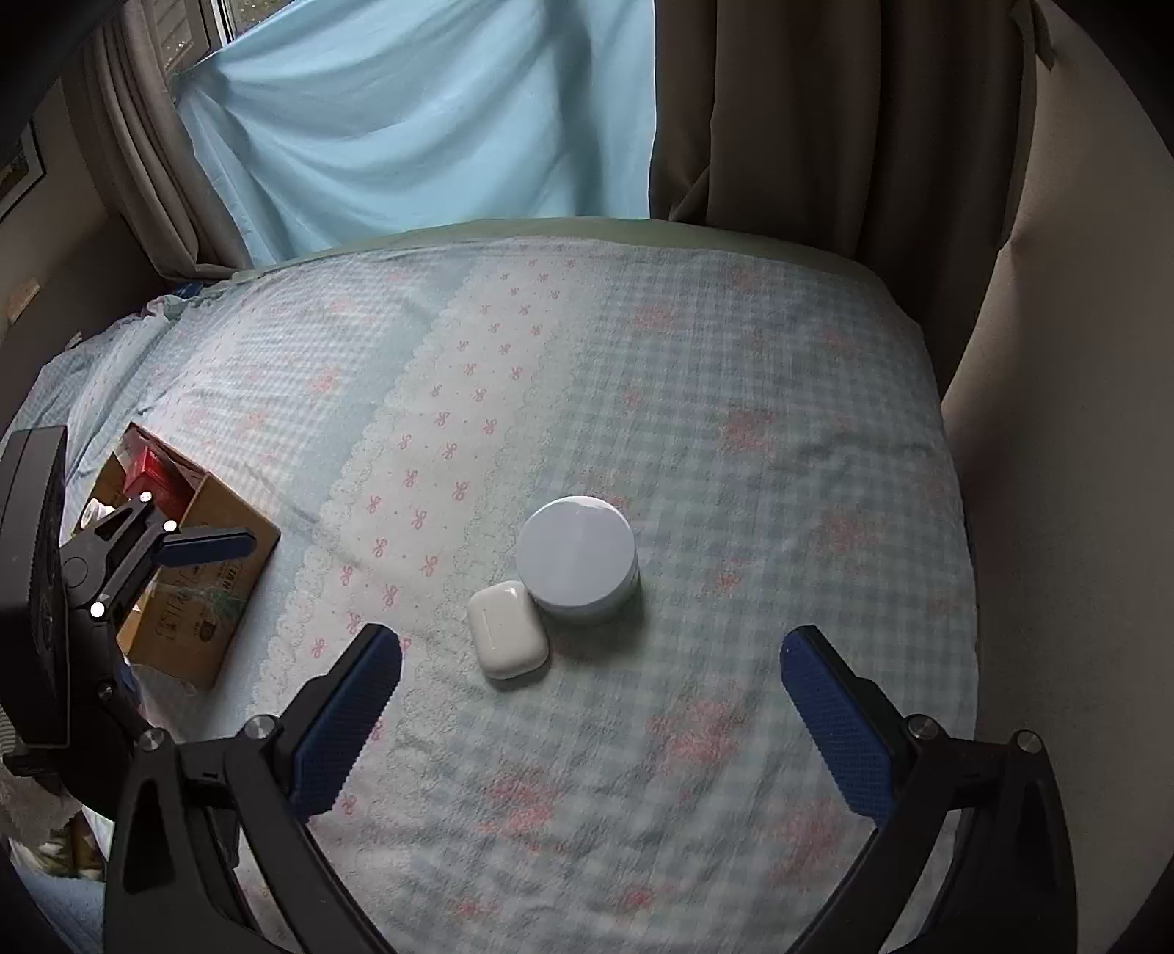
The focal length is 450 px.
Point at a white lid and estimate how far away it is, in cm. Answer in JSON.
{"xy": [577, 548], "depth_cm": 24.9}
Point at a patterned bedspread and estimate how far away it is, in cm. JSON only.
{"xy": [642, 793], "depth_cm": 20.8}
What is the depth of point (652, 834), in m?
0.20
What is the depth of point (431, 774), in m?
0.23
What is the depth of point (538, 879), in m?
0.19
